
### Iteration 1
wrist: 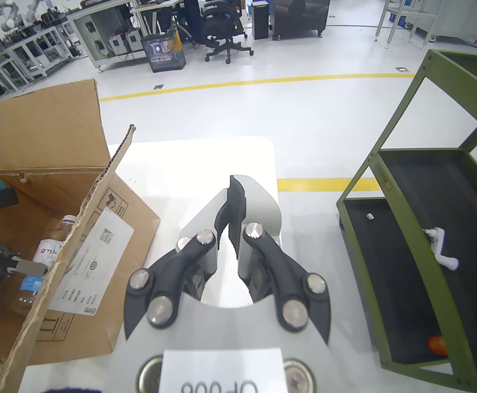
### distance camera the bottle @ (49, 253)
313 millimeters

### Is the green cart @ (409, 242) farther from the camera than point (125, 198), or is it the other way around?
The green cart @ (409, 242)

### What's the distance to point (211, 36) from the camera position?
2438 millimeters


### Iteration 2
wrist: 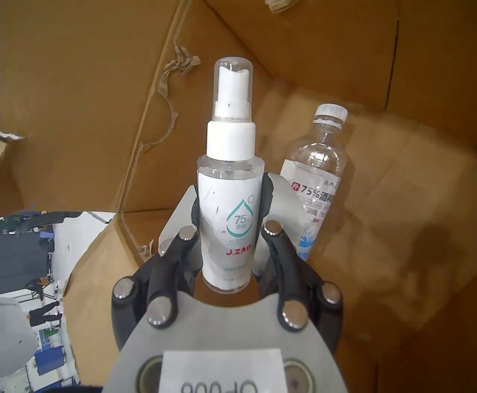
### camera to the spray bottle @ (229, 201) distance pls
101 millimeters

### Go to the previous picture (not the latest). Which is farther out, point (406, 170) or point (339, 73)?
Point (339, 73)


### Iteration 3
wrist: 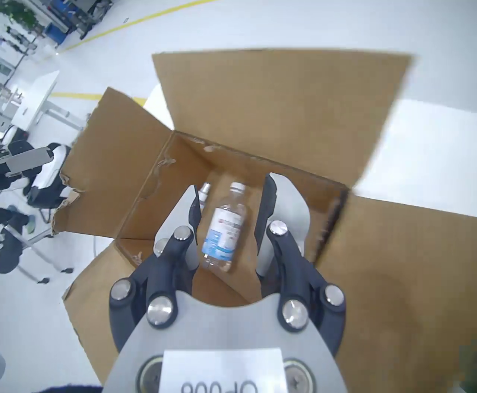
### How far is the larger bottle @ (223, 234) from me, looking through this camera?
344 millimeters

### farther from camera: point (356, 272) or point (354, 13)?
Point (354, 13)

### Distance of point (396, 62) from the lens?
110 millimeters


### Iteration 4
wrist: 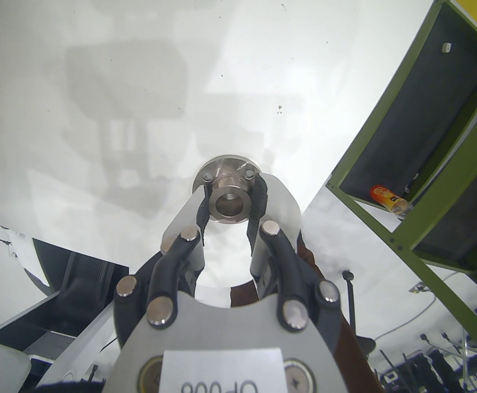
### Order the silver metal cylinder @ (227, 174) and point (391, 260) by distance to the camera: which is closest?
The silver metal cylinder @ (227, 174)


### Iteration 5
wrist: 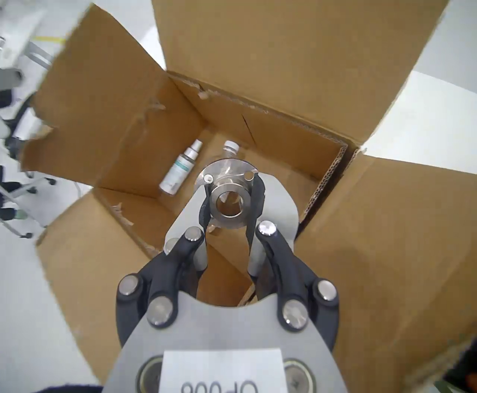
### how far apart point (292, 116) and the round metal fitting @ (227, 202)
127 millimeters

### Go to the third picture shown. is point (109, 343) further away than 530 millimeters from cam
No

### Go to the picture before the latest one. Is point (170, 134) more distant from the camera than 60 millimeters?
Yes

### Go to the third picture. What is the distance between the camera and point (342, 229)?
175 millimeters

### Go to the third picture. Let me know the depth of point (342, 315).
62 millimeters

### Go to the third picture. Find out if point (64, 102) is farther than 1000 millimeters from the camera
Yes

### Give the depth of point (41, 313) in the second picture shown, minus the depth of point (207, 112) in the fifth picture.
2408 millimeters

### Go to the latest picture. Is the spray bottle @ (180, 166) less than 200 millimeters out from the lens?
No

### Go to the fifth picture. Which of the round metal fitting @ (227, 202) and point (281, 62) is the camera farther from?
Point (281, 62)

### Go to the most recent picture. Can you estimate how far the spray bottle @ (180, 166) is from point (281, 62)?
286 millimeters

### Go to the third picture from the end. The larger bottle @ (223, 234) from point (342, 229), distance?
216 millimeters

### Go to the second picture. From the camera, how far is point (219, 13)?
151 millimeters

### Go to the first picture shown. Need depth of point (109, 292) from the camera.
259 millimeters

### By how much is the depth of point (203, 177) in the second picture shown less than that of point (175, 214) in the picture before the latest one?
52 millimeters

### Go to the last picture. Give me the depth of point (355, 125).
156 millimeters

